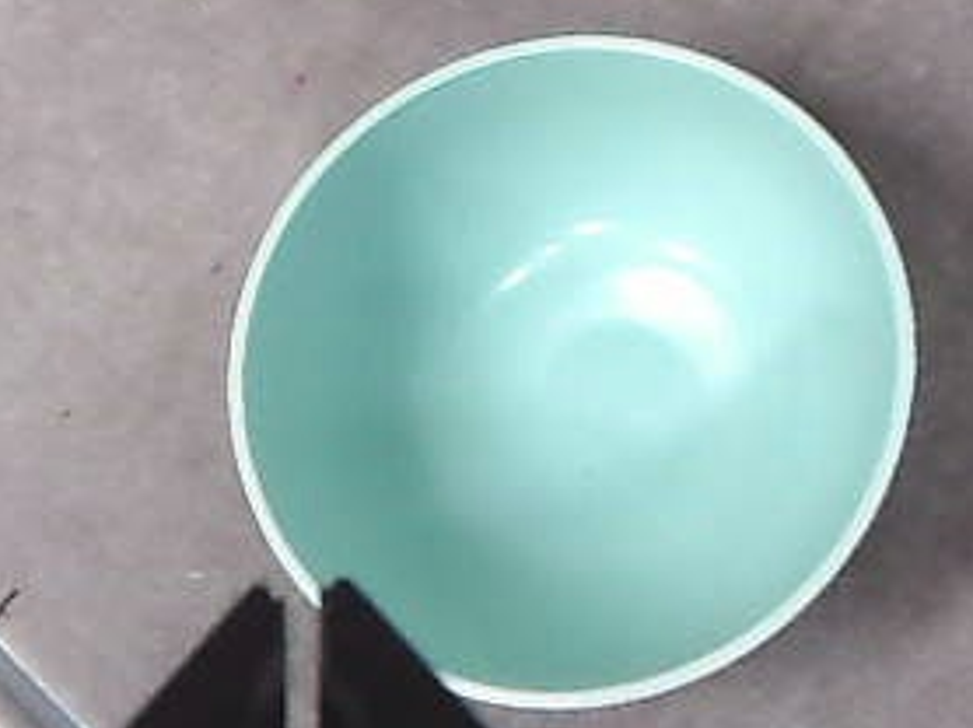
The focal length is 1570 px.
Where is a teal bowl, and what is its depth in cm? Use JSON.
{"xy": [572, 365], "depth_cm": 32.7}
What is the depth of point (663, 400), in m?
0.318
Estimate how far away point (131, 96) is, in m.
0.396
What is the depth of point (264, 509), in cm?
29.3
